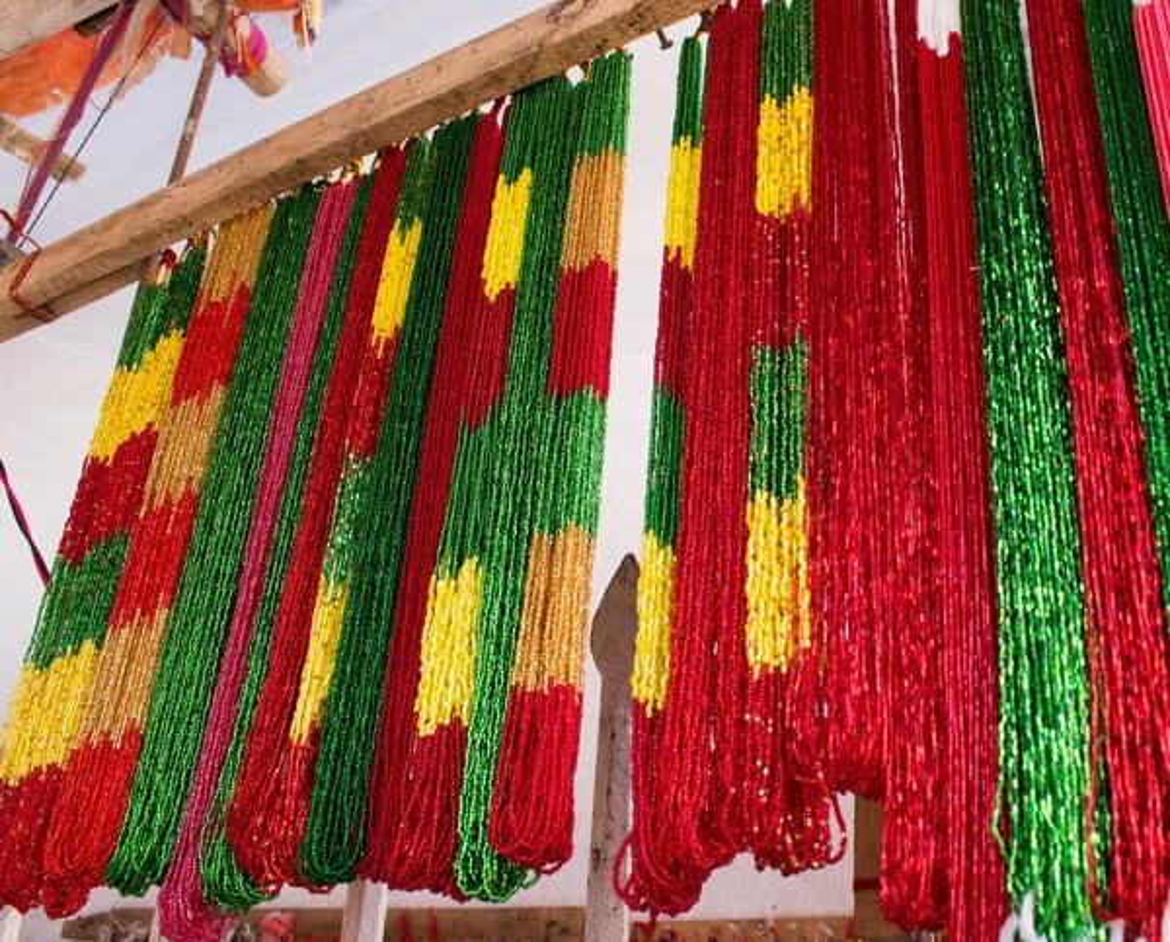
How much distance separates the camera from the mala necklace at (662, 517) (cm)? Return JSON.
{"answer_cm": 114.5}
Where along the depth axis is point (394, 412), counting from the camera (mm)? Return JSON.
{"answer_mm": 1330}
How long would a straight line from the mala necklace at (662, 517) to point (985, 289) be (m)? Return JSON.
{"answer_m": 0.251}
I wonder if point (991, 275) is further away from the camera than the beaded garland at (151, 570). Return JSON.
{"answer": false}
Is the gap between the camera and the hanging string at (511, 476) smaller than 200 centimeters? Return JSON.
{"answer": true}
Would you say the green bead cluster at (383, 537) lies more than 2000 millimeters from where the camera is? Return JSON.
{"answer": false}
